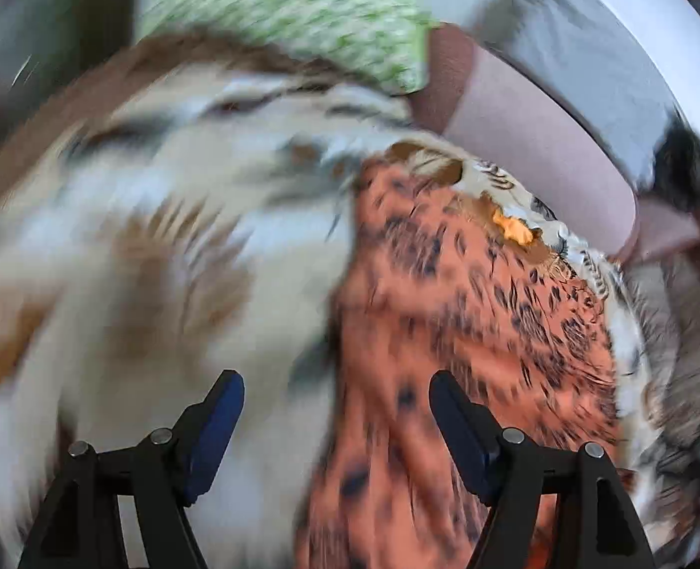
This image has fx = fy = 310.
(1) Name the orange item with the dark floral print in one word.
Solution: Garment
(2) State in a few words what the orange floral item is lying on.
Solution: A cream leaf-patterned blanket
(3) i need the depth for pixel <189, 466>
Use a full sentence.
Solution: From the viewpoint of this photo, pixel <189, 466> is 5.9 cm away.
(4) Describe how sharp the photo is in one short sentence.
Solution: Much of the photo is smeared by motion blur, especially on the left and along the bottom.
